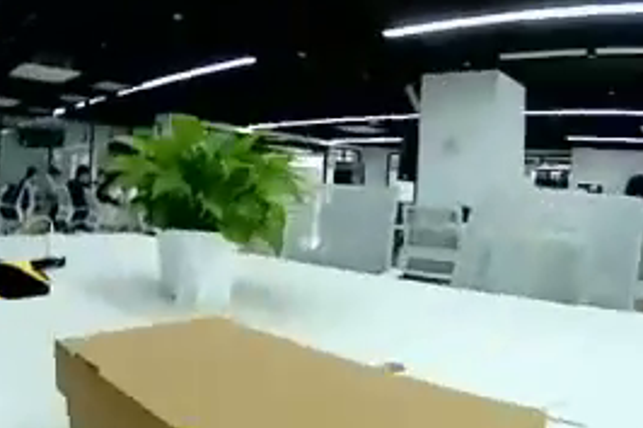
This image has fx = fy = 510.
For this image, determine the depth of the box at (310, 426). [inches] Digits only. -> 9.6
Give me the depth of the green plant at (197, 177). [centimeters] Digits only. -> 86.9
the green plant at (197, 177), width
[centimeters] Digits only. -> 18.0
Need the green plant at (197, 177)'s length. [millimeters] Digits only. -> 344
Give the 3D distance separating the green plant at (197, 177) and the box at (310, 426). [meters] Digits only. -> 0.670
